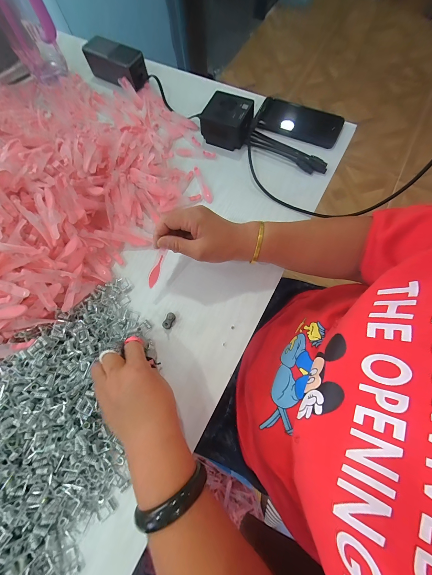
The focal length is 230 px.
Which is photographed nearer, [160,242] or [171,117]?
[160,242]

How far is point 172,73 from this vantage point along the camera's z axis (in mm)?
501

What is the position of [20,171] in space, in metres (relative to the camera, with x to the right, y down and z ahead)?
(-0.296, -0.177, 0.346)

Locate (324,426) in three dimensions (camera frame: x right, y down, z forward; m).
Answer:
(0.100, 0.128, 0.210)

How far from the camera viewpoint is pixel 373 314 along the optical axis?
0.745 feet

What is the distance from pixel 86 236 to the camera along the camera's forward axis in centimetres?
35.1

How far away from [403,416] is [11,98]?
81.4cm

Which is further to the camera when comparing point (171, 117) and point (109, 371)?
point (171, 117)

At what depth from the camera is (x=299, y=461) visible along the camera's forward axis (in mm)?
223

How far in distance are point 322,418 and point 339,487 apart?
0.050 meters

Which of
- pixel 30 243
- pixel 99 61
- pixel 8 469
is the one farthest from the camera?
pixel 99 61

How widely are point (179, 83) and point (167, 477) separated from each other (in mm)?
684

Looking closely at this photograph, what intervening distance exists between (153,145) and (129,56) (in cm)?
22.2

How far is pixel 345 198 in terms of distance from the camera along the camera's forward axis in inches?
54.23

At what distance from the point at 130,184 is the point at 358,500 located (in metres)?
0.467

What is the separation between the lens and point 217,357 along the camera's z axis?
315mm

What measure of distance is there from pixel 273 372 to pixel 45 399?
0.288m

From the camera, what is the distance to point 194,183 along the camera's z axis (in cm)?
40.4

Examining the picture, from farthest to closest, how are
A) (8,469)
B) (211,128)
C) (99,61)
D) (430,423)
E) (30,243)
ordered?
(99,61) > (211,128) > (30,243) > (8,469) > (430,423)

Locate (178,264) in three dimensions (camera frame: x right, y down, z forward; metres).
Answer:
(-0.058, -0.036, 0.352)

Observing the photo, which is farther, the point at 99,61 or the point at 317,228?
the point at 99,61

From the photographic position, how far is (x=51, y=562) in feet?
0.817

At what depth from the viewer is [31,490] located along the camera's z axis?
25.2 cm
